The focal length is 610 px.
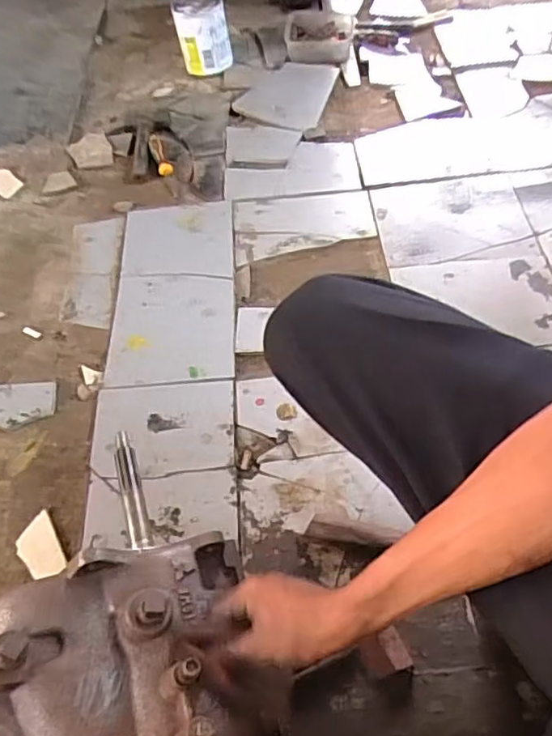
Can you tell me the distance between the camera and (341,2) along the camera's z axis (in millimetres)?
1523

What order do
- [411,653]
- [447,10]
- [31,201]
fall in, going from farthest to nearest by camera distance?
[447,10], [31,201], [411,653]

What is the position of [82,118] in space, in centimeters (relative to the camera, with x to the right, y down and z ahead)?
(-40.5, -52.3, 130.4)

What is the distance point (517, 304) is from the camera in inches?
35.50

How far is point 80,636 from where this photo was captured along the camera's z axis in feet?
1.588

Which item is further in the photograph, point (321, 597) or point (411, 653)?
point (411, 653)

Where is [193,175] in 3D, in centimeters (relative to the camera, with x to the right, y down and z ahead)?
(-15.5, -36.4, 116.4)

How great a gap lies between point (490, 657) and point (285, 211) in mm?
765

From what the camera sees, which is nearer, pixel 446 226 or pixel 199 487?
pixel 199 487

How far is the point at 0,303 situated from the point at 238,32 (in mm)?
870

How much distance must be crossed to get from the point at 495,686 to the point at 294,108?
1.084m

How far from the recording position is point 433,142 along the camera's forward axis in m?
1.173

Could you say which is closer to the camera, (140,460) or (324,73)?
(140,460)

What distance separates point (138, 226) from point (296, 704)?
79.7 centimetres

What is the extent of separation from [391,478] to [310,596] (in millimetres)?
111

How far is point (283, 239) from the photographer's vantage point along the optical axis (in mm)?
1027

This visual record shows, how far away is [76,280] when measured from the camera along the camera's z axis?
3.392ft

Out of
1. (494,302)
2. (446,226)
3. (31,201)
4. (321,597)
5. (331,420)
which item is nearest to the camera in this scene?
(321,597)

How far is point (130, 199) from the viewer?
1.131 m

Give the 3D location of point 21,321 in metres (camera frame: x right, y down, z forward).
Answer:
(-0.401, -0.074, 0.974)

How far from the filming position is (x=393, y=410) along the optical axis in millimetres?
460

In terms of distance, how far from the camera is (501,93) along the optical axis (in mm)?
1260

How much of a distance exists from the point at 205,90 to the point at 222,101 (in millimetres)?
65
